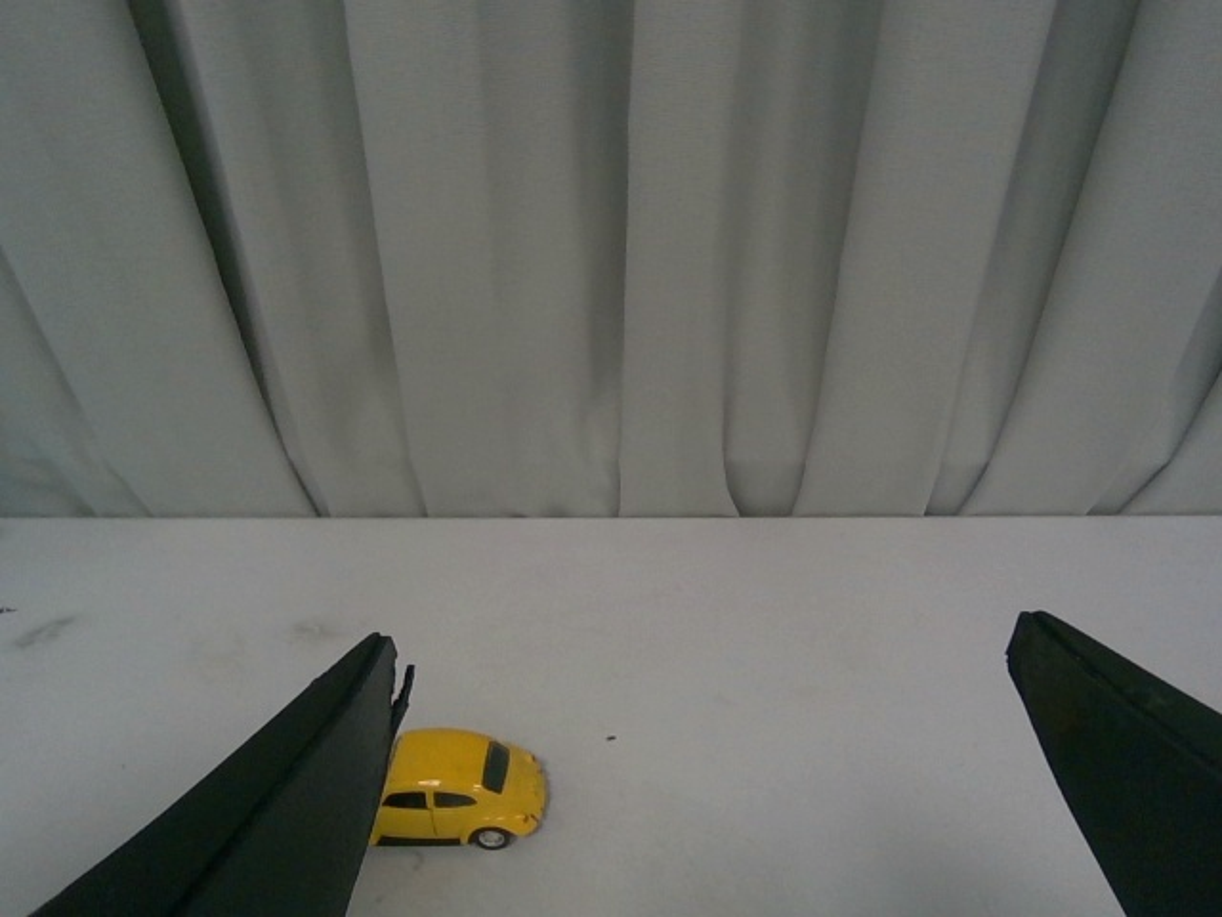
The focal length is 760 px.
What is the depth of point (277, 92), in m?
0.398
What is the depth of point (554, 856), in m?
0.353
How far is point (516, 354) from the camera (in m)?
0.483
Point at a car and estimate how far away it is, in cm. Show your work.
Position in the image: (468, 788)
Edge pixels: (458, 842), (462, 729)
Apparent span = √((462 − 458)² + (842 − 729)²) = 113 px
Actual span ≈ 5.1 cm
Distance from the camera = focal length × actual span ÷ apparent span = 760 × 5.1 ÷ 113 = 34.3 cm
